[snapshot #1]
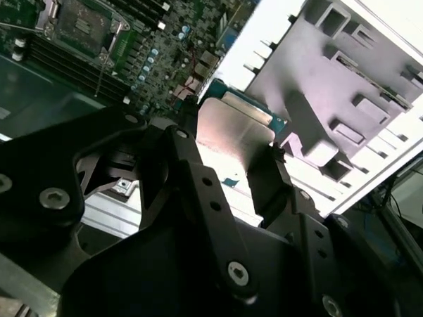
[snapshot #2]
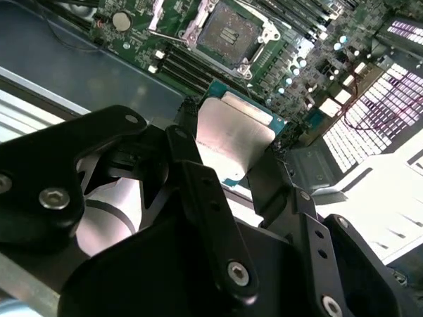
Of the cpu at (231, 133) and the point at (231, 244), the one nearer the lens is the point at (231, 244).
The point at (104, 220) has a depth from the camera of 36.9 centimetres.
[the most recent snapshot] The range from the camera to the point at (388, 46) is 31.3 centimetres.
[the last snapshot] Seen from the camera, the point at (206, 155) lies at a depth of 15.1 centimetres.
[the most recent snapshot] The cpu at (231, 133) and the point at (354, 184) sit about 18.9 centimetres from each other.
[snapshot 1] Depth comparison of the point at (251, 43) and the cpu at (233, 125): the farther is the point at (251, 43).
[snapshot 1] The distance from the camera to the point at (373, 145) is 46.5 centimetres.
